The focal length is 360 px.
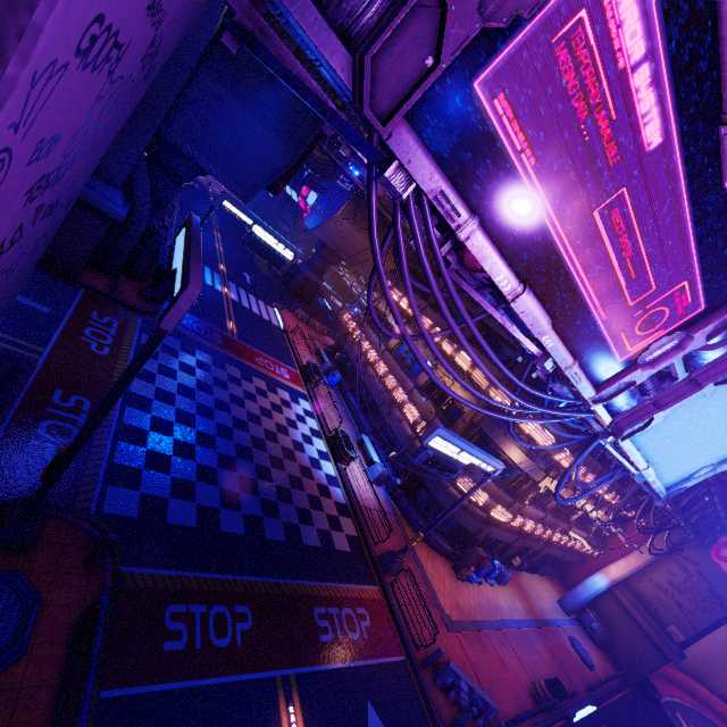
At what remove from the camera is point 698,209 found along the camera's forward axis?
4711mm

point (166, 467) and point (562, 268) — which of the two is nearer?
point (562, 268)

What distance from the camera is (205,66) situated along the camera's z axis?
1455cm

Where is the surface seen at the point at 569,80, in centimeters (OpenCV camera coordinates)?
(190, -261, 335)

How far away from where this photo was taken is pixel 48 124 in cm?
221

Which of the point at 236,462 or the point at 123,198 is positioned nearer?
the point at 236,462

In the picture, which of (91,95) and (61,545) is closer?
(91,95)

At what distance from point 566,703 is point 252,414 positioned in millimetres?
21104

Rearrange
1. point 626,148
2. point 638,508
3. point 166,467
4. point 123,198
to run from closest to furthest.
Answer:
point 626,148 < point 166,467 < point 123,198 < point 638,508

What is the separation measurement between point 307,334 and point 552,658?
3058 cm

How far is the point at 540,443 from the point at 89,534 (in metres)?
18.9

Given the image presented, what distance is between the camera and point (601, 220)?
4.48 m

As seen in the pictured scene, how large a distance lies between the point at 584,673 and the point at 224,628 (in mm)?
25282

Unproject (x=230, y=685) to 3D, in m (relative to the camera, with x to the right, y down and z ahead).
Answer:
(-3.32, 8.01, 9.05)

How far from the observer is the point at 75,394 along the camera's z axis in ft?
40.3

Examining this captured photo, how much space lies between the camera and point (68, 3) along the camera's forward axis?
1531mm

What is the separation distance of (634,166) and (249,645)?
522 inches

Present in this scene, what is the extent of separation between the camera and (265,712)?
9.14 meters

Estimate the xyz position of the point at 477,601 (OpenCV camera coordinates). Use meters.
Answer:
(6.39, 13.33, 20.36)

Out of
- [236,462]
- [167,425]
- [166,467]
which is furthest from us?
[236,462]

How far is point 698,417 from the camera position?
9227mm

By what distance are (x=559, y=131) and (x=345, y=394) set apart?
88.5 feet

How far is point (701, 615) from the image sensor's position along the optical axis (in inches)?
1040
